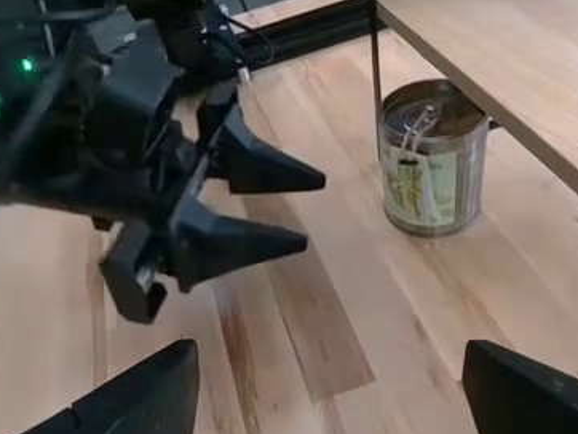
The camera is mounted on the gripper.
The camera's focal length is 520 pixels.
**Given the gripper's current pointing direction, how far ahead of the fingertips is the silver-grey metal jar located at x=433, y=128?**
10.5 in in the pointing direction.

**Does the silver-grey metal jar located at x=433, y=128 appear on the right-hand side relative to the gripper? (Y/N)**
Y

